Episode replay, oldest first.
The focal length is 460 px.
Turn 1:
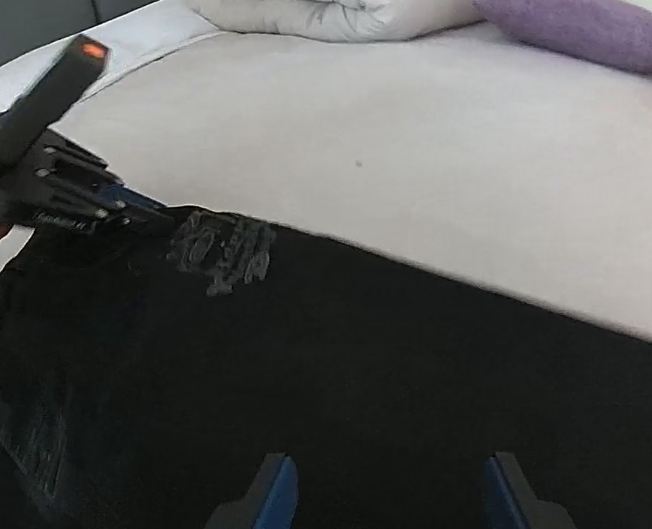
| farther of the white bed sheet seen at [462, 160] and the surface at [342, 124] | the surface at [342, 124] |
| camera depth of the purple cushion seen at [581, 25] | 24 inches |
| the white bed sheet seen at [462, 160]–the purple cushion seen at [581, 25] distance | 20 inches |
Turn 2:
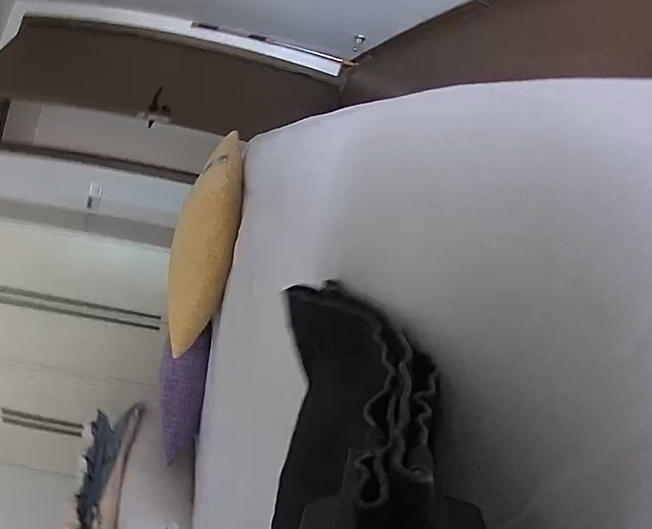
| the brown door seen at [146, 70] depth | 98 inches |
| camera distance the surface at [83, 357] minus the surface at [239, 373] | 72 inches |
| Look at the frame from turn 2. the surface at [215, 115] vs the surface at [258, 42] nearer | the surface at [215, 115] |
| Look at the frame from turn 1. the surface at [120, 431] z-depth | 8 inches |
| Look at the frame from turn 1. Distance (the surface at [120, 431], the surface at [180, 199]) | 8 inches |
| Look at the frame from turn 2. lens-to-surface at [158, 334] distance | 102 inches |
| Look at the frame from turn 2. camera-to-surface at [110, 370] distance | 99 inches |
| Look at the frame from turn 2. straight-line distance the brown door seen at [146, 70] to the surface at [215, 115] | 23 inches |
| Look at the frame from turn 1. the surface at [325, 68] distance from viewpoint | 23 inches |
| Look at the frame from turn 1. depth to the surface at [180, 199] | 14 inches |
